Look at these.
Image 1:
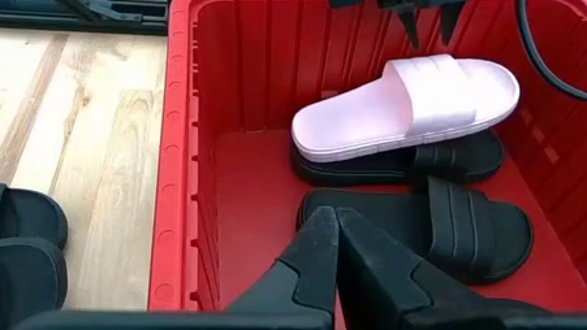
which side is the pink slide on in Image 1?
right
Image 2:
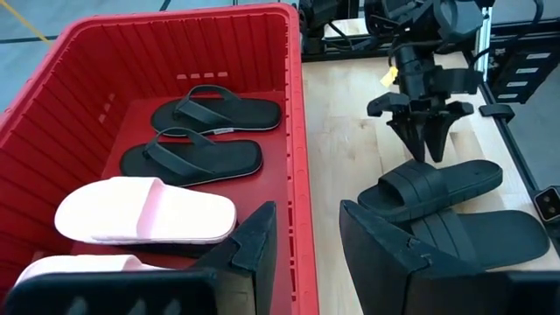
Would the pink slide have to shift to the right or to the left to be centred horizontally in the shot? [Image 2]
right
